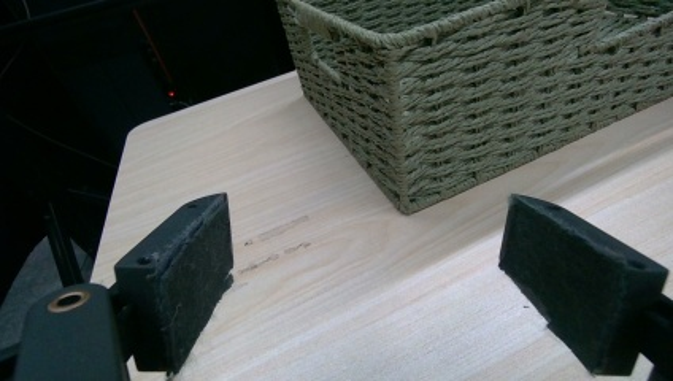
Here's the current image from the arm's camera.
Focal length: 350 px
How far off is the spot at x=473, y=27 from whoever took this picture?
approx. 0.190 metres

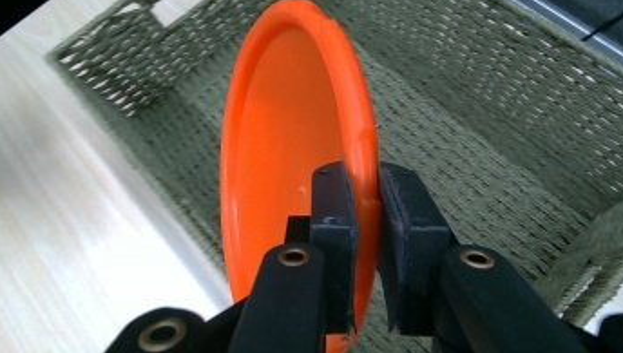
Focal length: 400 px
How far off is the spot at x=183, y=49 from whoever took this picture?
approx. 0.387 metres

